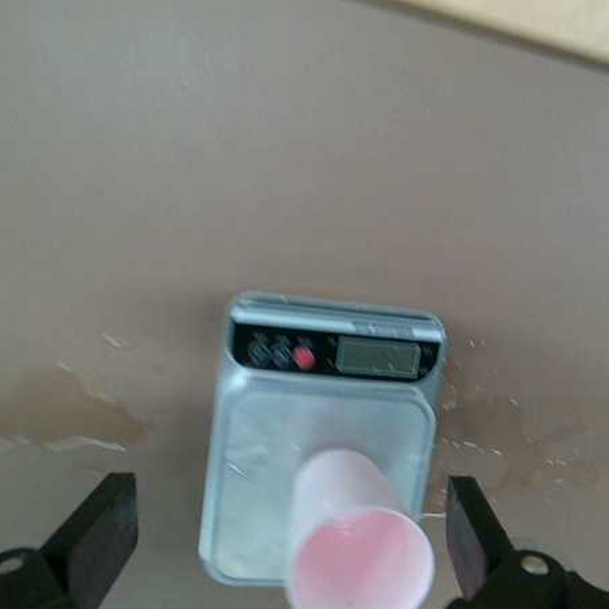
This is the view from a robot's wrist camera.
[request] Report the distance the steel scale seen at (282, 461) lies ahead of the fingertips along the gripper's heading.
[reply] Looks like 0.178 meters.
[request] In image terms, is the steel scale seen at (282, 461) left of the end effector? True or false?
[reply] true
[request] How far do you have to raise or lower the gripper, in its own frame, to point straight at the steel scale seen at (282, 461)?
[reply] Move the gripper 0.068 meters down.
